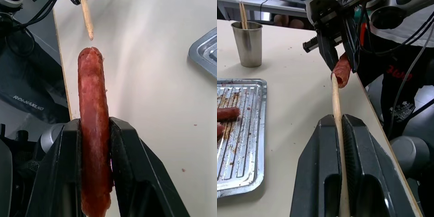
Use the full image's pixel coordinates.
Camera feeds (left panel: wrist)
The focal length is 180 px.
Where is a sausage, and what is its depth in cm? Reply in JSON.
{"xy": [93, 113], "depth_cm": 8.2}
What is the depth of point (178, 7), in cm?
22.4
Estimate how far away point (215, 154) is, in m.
0.150
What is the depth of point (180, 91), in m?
0.187
